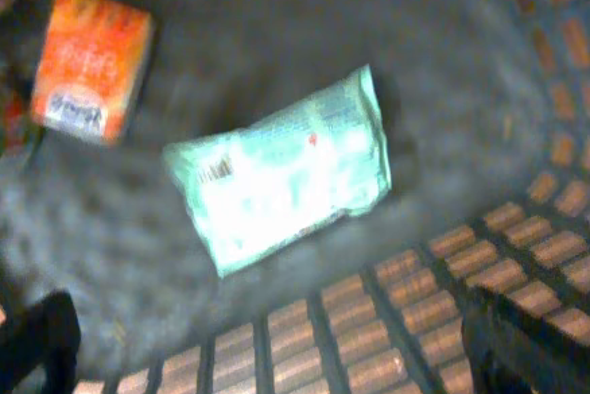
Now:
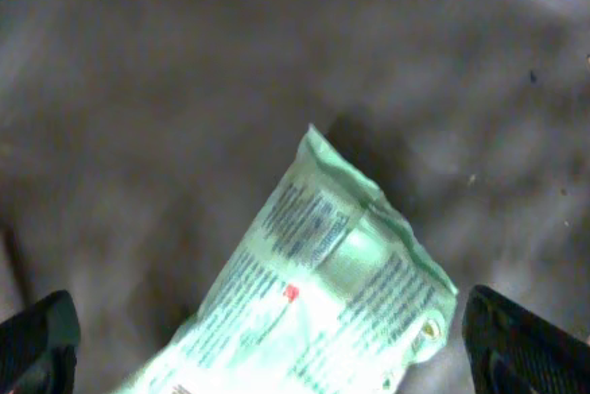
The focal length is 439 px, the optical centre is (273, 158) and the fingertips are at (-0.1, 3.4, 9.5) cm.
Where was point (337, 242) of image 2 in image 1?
[351, 125]
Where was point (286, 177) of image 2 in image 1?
[340, 81]
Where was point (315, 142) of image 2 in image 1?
[363, 73]
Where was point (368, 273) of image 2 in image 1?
[358, 152]
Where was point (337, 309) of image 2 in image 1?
[333, 160]
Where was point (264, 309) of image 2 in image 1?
[294, 139]
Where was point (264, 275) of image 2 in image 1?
[306, 122]
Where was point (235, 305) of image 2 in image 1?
[281, 130]
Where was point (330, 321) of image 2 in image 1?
[324, 166]
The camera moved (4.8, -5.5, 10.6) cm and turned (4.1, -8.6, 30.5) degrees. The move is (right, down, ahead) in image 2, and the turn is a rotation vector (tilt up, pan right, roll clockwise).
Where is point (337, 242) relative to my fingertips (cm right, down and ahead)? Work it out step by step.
Same point in image 1: (351, 125)
Lens distortion: small
Corrected for the turn = (351, 125) rotated by (-4.1, 8.6, -30.5) degrees = (397, 101)
Shift in y = 101 - 242 = -141 px
Pixels from centre = 101 - 158 = -57 px
Depth = (focal length * move down - pixels from centre * move ahead) / shift = (439 * (-5.5) - (-57) * 10.6) / (-141) = (-2414.5 - (-604.2)) / (-141) = -1810.3 / (-141) = 12.8 cm
Right of the camera = (x - centre x) * depth / focal length = (337 - 273) * 12.8 / 439 = 1.9 cm
Down from the camera = (y - centre y) * depth / focal length = (242 - 158) * 12.8 / 439 = 2.4 cm
Offset = (right, down, depth) - fingertips = (1.9, 2.4, 12.8) - (-0.1, 3.4, 9.5) = (2.0, -1.0, 3.3) cm
Between the fingers? no
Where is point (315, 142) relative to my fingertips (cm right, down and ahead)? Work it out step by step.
Same point in image 1: (363, 73)
Lens distortion: small
Corrected for the turn = (363, 73) rotated by (-4.1, 8.6, -30.5) degrees = (380, 50)
Shift in y = 50 - 142 = -92 px
Pixels from centre = 50 - 158 = -108 px
Depth = (focal length * move down - pixels from centre * move ahead) / shift = (439 * (-5.5) - (-108) * 10.6) / (-92) = (-2414.5 - (-1144.8)) / (-92) = -1269.7 / (-92) = 13.8 cm
Right of the camera = (x - centre x) * depth / focal length = (315 - 273) * 13.8 / 439 = 1.3 cm
Down from the camera = (y - centre y) * depth / focal length = (142 - 158) * 13.8 / 439 = -0.5 cm
Offset = (right, down, depth) - fingertips = (1.3, -0.5, 13.8) - (-0.1, 3.4, 9.5) = (1.4, -3.9, 4.3) cm
Between the fingers? no
